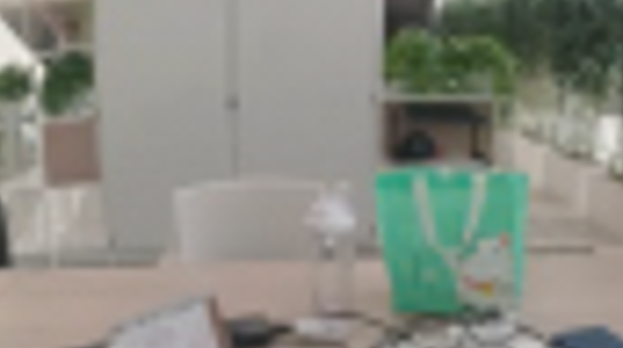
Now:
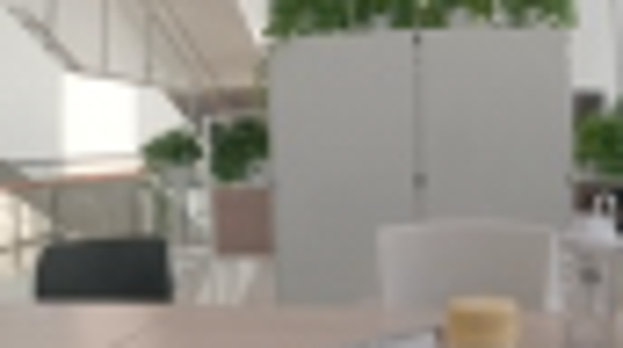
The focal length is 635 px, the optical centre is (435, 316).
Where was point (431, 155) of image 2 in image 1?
[244, 78]
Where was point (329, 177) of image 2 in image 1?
[149, 103]
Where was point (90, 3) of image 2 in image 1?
out of view
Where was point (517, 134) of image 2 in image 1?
[328, 55]
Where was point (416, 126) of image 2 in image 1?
[231, 51]
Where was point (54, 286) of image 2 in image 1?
out of view
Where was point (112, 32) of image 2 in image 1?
out of view
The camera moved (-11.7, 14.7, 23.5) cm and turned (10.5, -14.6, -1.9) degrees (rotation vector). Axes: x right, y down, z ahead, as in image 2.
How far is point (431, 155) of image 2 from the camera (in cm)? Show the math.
In image 1: (244, 78)
Lens distortion: too large to triangulate
Depth ≈ 321.4 cm
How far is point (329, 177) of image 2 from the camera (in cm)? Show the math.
In image 1: (149, 103)
Lens distortion: too large to triangulate
Depth ≈ 326.1 cm
